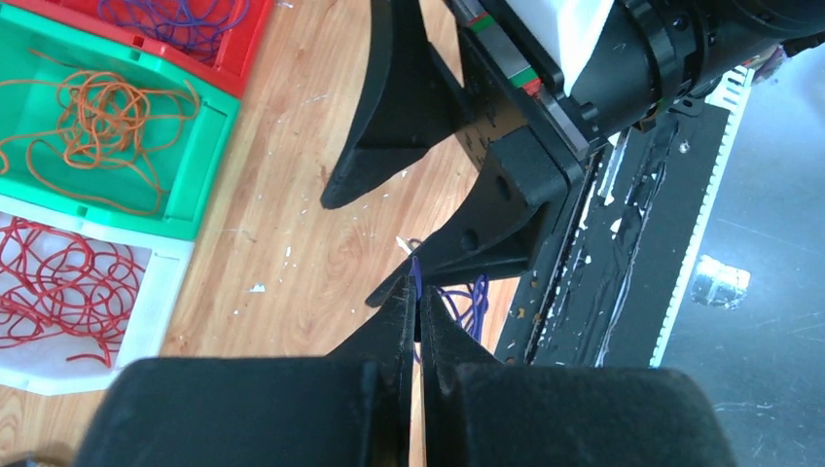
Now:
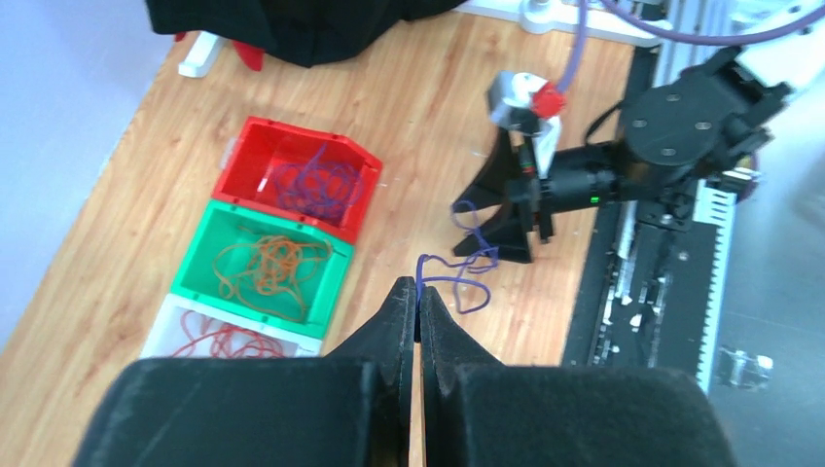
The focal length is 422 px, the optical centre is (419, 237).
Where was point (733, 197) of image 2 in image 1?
[751, 74]
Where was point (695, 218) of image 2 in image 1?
[707, 99]
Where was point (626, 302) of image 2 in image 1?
[608, 201]
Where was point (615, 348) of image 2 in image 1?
[587, 258]
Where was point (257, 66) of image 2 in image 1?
out of view
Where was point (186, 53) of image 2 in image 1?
out of view
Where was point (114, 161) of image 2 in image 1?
out of view
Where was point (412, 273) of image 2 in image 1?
[331, 148]
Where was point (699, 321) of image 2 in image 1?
[687, 229]
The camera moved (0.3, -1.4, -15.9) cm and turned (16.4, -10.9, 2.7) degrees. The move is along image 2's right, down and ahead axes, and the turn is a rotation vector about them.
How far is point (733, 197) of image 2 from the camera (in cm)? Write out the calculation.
In image 1: (751, 74)
Lens distortion: small
Corrected for the turn = (751, 74) rotated by (-16.4, 10.9, -2.7) degrees = (863, 167)
Disparity in x = 863 − 733 = 130 px
Pixels from centre = 863 − 419 = 444 px
Depth = (focal length × move right − pixels from centre × move ahead) / disparity = (422 × 0.3 − 444 × (-15.9)) / 130 = (126.6 − (-7059.6)) / 130 = 7186.2 / 130 = 55.3 cm
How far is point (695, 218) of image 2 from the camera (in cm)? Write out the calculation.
In image 1: (707, 99)
Lens distortion: small
Corrected for the turn = (707, 99) rotated by (-16.4, 10.9, -2.7) degrees = (815, 197)
Disparity in x = 815 − 695 = 120 px
Pixels from centre = 815 − 419 = 396 px
Depth = (focal length × move right − pixels from centre × move ahead) / disparity = (422 × 0.3 − 396 × (-15.9)) / 120 = (126.6 − (-6296.4)) / 120 = 6423 / 120 = 53.5 cm
